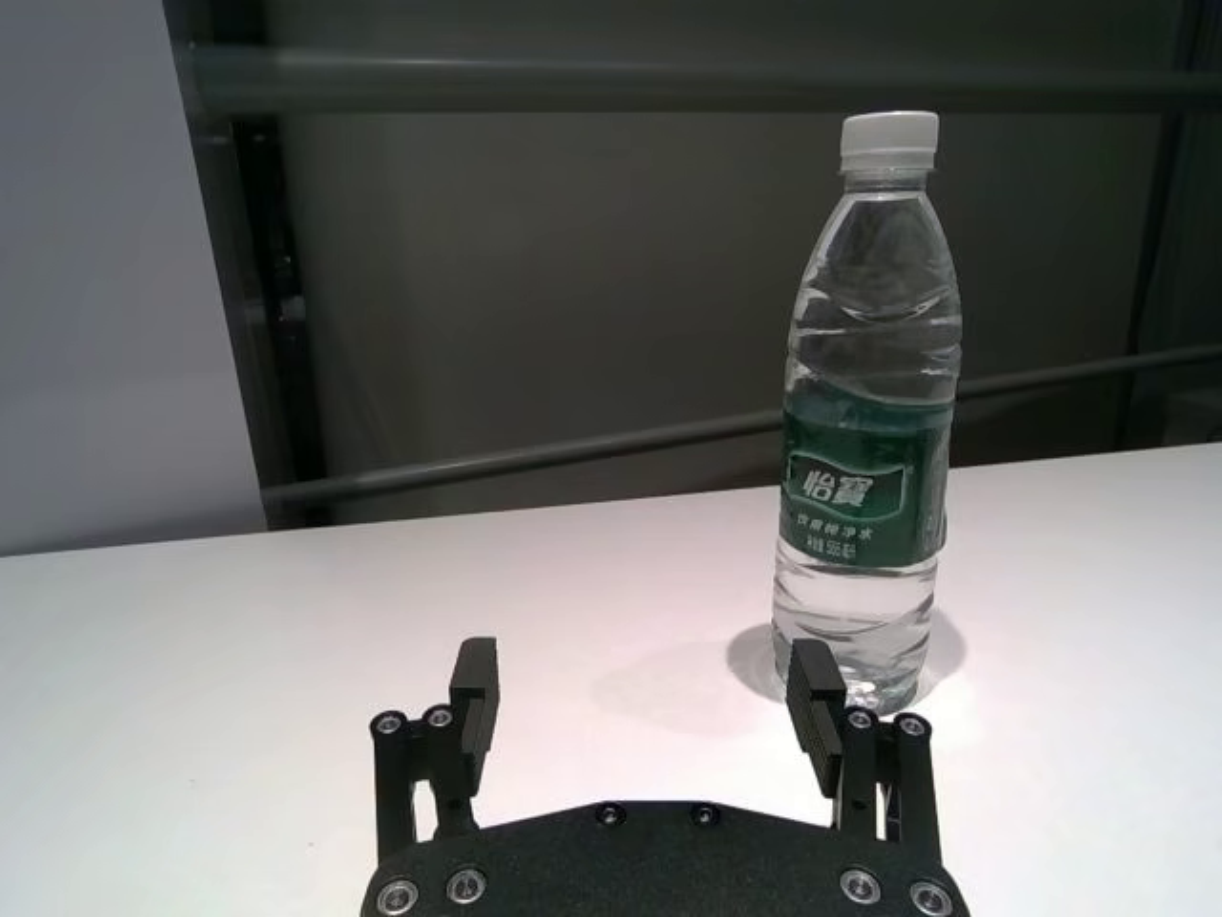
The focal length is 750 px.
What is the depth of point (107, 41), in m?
0.39
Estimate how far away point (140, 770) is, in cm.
27.3
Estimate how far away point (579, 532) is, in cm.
46.6
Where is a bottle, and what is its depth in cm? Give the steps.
Position in the image: (871, 371)
Endpoints: (784, 403), (952, 417)
Span in pixels = √((952 − 784)² + (417 − 403)²) = 169 px
True span ≈ 5.6 cm
Depth = focal length × true span / span in pixels = 750 × 5.6 / 169 = 24.9 cm
